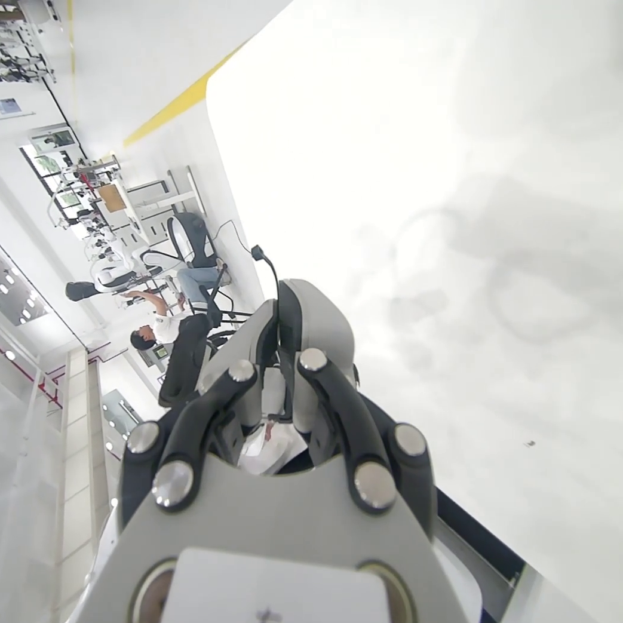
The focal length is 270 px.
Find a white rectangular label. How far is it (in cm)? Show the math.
Position in the image: (269, 588)
Opposite edges: (169, 589), (386, 589)
Span in pixels = 386 − 169 = 217 px
True span ≈ 3.5 cm
Distance = focal length × true span ÷ span in pixels = 270 × 3.5 ÷ 217 = 4.4 cm
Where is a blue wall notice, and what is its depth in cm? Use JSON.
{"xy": [7, 105], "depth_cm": 449.7}
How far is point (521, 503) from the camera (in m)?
0.277
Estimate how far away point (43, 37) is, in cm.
367.1
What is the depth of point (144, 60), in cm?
222.5
